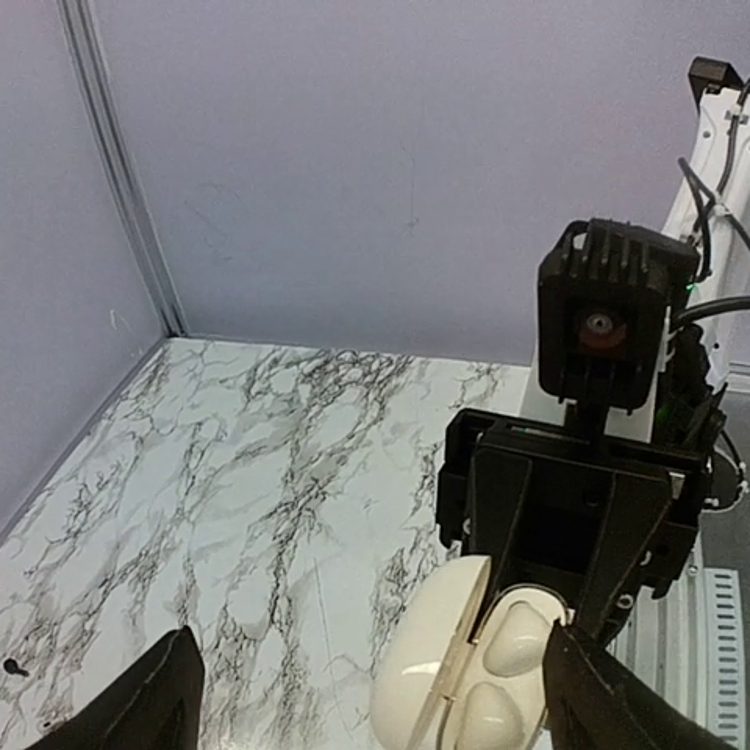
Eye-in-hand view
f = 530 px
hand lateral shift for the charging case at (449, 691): Right: 1.8 centimetres
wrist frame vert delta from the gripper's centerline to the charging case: Down: 2.4 centimetres
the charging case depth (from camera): 11.0 centimetres
